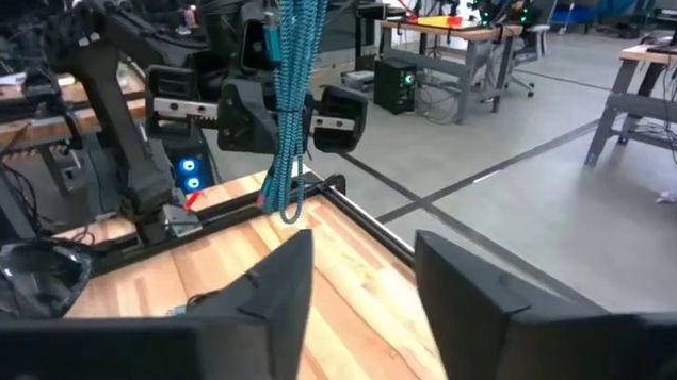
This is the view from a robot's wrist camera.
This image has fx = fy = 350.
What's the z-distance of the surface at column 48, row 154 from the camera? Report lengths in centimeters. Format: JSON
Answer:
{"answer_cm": 230.5}
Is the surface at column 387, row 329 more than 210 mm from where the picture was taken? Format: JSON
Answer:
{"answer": true}
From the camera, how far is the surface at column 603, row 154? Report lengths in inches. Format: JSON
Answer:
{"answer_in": 106.7}
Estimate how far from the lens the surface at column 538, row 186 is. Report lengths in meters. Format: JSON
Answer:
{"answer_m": 2.376}
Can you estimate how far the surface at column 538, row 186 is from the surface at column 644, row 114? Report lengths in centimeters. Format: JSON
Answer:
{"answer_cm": 89.0}
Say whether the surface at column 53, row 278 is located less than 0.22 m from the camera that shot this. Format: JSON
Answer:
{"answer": false}
